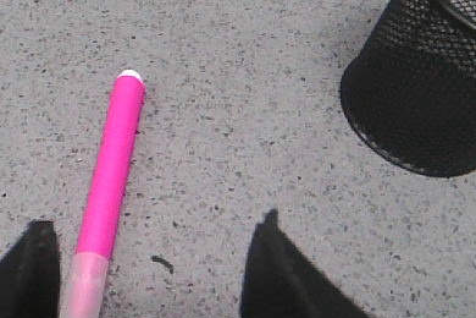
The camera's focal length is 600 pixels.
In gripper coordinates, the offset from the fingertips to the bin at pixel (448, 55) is 12 cm right, 0 cm up and 13 cm forward.
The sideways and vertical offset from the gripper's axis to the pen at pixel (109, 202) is 2 cm left and 6 cm down.
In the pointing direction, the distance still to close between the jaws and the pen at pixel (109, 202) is 13 cm.
